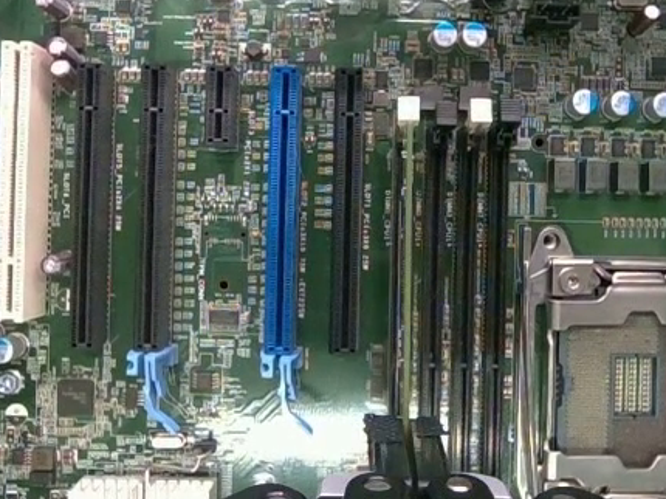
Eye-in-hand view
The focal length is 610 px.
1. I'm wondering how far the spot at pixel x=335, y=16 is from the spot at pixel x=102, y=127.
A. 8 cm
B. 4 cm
A. 8 cm
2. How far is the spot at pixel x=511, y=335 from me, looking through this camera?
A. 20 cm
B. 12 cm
A. 20 cm
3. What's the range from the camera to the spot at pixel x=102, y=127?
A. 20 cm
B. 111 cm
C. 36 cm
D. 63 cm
A. 20 cm
